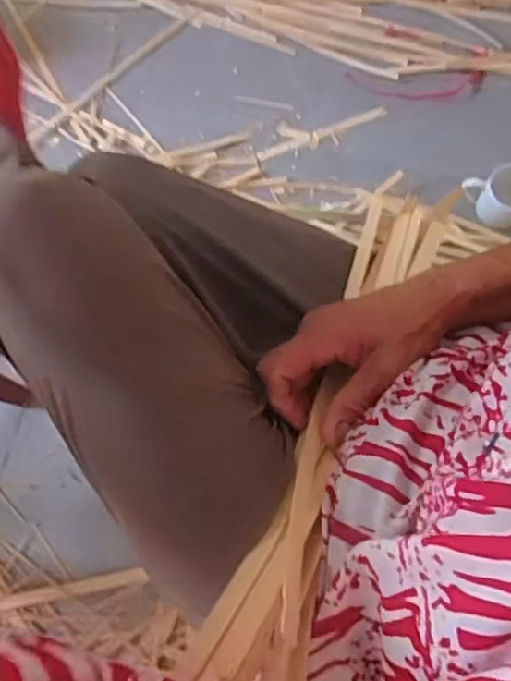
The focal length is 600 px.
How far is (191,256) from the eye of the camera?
1.478 ft

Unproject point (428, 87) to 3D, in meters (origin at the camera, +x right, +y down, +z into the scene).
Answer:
(0.296, -0.435, 1.036)

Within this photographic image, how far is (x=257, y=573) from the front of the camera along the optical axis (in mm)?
319

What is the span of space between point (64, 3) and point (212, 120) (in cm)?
39.8

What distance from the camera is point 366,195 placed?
3.177 feet

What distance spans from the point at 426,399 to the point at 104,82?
37.21 inches

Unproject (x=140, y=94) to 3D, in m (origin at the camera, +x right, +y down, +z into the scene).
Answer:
(-0.206, -0.442, 1.054)

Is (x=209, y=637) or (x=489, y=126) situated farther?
(x=489, y=126)

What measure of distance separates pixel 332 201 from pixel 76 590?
697 millimetres

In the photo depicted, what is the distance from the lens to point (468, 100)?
1030mm

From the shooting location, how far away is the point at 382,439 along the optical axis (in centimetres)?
34.4

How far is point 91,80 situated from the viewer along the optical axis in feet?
3.600

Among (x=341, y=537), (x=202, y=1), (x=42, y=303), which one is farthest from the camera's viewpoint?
(x=202, y=1)

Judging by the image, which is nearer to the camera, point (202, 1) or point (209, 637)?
point (209, 637)

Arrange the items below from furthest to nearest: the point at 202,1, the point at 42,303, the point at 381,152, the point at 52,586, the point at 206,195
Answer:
the point at 202,1 → the point at 381,152 → the point at 52,586 → the point at 206,195 → the point at 42,303

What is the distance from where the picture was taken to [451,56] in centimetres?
104.6

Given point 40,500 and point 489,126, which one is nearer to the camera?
point 40,500

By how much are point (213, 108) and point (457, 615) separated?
3.208ft

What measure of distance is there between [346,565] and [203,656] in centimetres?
8.4

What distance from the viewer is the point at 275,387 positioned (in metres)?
0.379

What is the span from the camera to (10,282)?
26.8 centimetres

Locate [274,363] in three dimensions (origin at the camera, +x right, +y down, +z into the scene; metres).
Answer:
(0.012, 0.014, 0.379)
